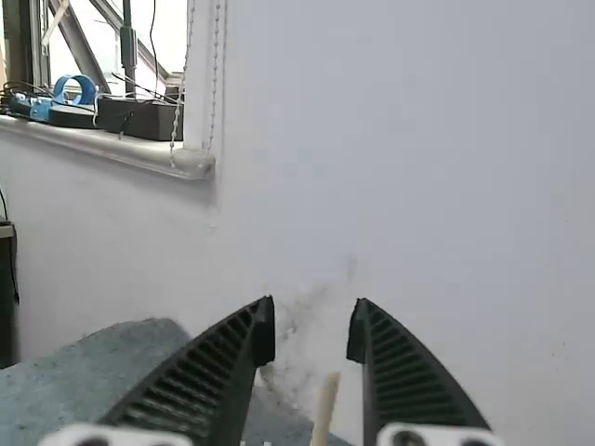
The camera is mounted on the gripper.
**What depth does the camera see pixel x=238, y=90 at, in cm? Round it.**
40 centimetres

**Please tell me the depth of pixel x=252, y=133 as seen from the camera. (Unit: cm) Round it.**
40 centimetres

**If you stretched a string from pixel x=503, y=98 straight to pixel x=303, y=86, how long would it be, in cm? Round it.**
16 centimetres

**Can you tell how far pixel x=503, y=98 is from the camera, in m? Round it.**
0.27 metres

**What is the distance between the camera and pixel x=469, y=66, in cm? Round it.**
27 centimetres

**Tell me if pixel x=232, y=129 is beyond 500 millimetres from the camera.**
no

